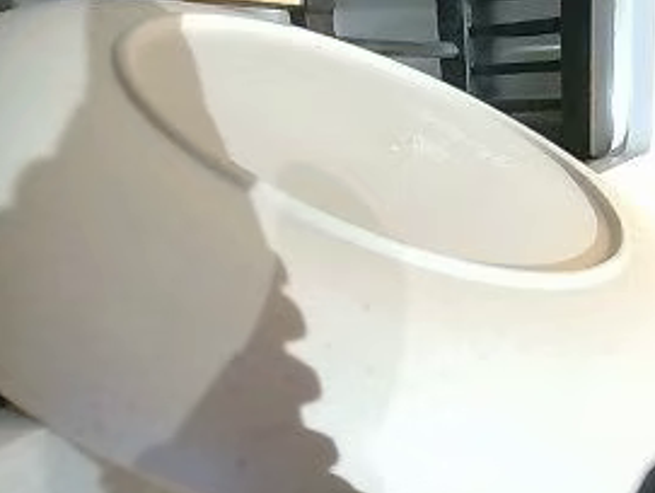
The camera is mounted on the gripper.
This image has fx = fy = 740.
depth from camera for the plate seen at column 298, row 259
10.0 cm
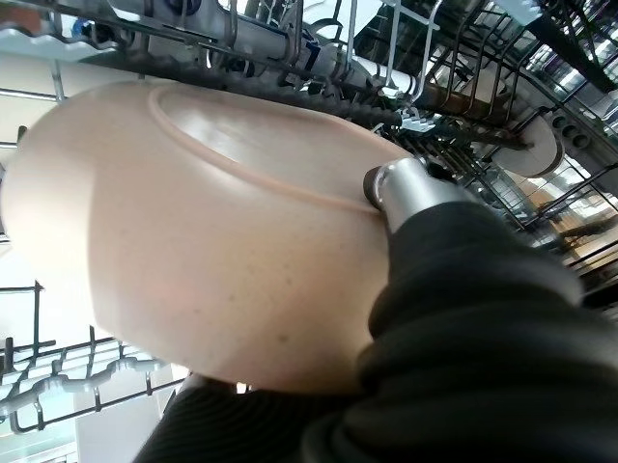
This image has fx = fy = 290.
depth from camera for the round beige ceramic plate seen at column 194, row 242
7.8 cm
